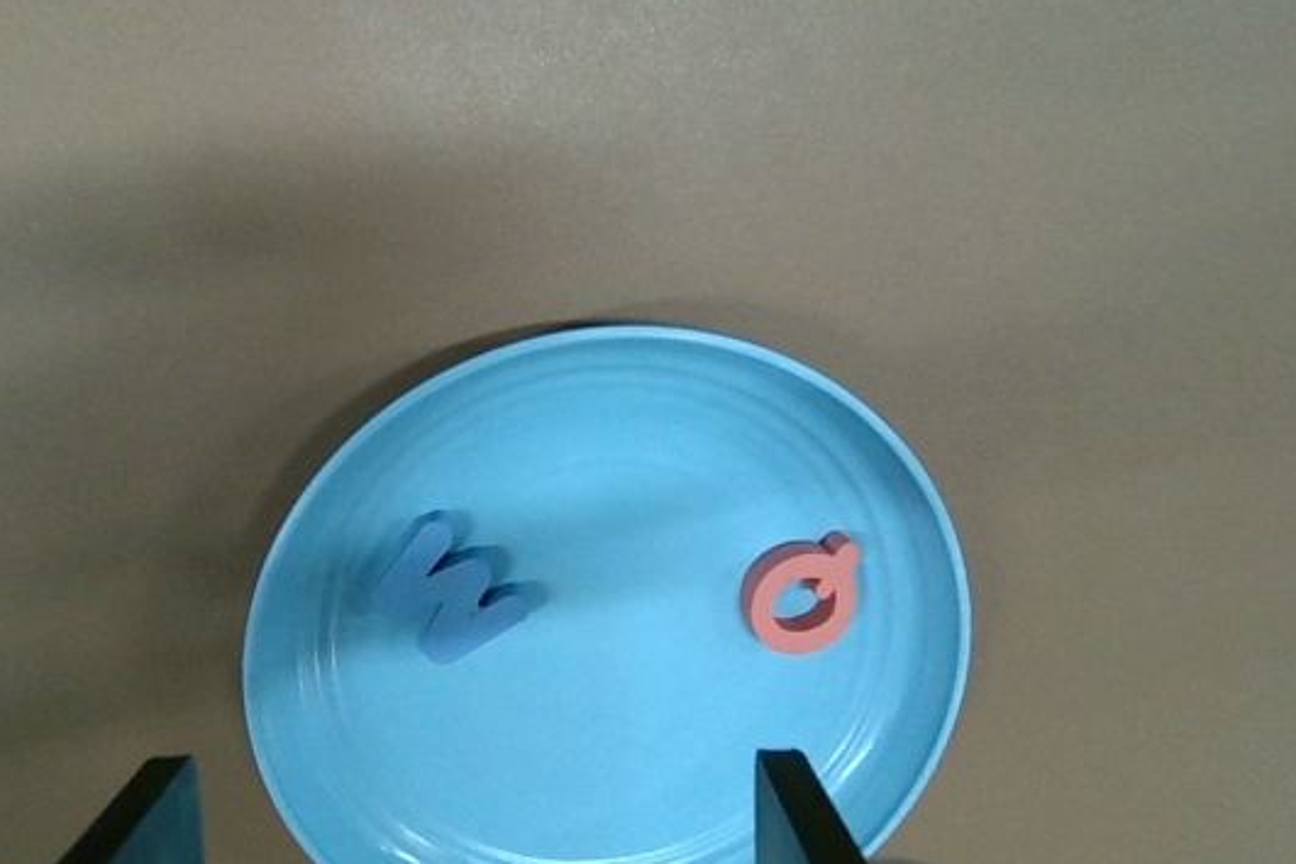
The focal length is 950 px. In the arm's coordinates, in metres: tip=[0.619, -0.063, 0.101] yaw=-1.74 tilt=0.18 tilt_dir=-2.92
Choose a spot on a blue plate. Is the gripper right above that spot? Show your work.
Blue plate: at (533, 801)
Going straight down, the gripper lands at: (473, 536)
Error right in the picture ≈ 0.015 m
Error up in the picture ≈ -0.089 m
Picture right, in the arm's axes = (cos(yaw), sin(yaw)) = (cos(-1.74), sin(-1.74)) = (-0.168, -0.986)
Picture up, in the arm's axes = (-sin(yaw), cos(yaw)) = (0.986, -0.168)
Move = error right × picture right + error up × picture up = 0.015 × (-0.168, -0.986) + (-0.089) × (0.986, -0.168) = (-0.090, 0.000) m
New position = tip + move = (0.619, -0.063) + (-0.090, 0.000) = (0.529, -0.063) m
Distance to move = √((-0.090)² + 0.000²) = 0.090 m
Lined up (within 0.02 m)? 0.090 ≥ 0.02, so no
